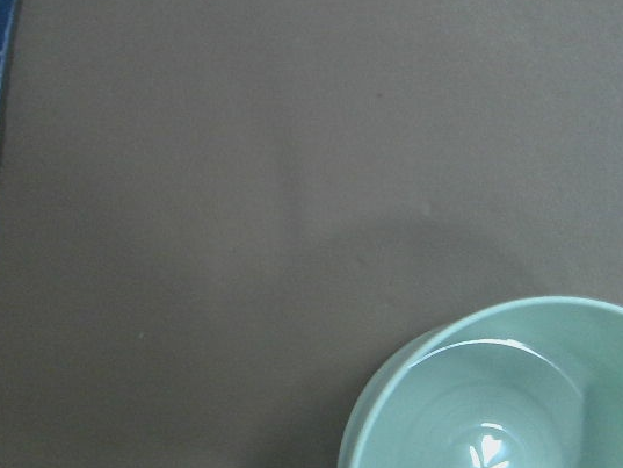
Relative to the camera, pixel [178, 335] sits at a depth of 0.169 m.
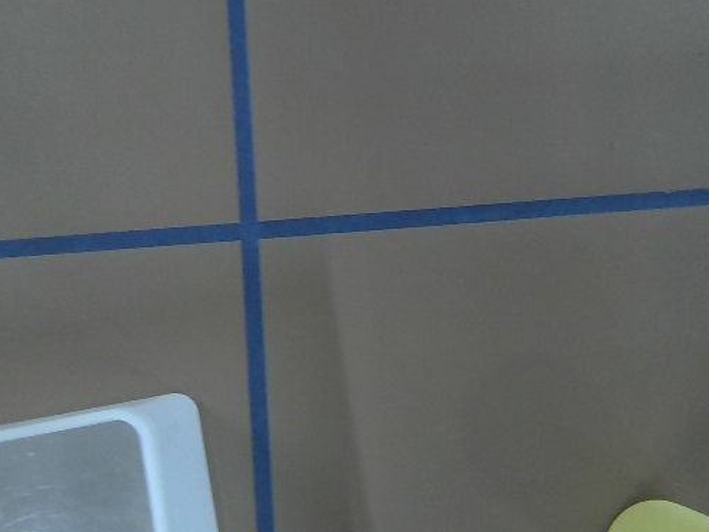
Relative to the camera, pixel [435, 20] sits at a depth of 0.373 m.
